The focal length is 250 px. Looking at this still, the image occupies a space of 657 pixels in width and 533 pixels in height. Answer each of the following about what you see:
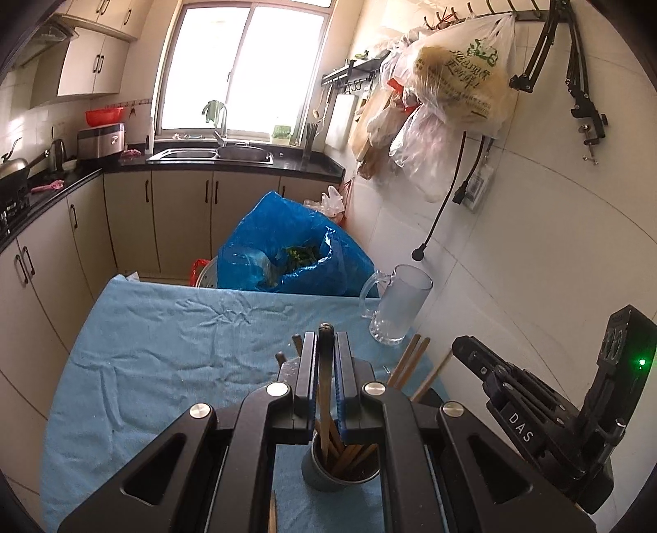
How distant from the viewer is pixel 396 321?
18.54 inches

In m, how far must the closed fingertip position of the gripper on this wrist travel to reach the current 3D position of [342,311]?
0.425

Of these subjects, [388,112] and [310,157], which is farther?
[310,157]

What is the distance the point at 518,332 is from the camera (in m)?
0.381

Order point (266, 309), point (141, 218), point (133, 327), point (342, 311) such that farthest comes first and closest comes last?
point (141, 218) > point (342, 311) > point (266, 309) > point (133, 327)

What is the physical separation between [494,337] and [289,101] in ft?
6.230

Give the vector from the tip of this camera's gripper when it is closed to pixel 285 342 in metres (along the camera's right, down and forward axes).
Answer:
(-0.075, 0.089, 0.312)

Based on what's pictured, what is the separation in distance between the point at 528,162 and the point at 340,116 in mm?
1262

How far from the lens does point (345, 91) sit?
1286 mm

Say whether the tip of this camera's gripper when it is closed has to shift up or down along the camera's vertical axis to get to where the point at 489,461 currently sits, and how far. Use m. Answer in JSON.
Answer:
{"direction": "down", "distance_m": 0.016}

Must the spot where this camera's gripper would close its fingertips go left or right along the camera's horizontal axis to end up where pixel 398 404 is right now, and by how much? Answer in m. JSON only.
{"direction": "right", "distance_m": 0.023}

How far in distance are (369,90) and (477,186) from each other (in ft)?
2.841

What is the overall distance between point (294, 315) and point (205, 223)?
3.576 ft

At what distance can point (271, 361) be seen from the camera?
39.9 centimetres

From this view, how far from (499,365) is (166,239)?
5.308ft

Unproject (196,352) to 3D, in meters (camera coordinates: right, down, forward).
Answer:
(-0.217, 0.132, 0.369)

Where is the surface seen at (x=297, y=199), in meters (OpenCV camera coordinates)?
(-0.163, -0.420, 1.376)

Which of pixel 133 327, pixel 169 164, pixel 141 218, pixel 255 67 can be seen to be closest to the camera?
pixel 133 327

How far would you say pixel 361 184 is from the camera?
1.111 meters

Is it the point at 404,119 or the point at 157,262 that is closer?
the point at 404,119

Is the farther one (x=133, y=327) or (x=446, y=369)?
(x=446, y=369)

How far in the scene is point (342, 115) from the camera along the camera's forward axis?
1.299 metres

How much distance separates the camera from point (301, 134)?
1.647 metres

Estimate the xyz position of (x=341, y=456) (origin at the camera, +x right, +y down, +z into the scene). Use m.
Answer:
(0.017, 0.213, 0.238)

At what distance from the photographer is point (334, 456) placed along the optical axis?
23.4 centimetres

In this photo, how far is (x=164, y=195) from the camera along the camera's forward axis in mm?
1145

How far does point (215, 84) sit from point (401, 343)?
1.999 metres
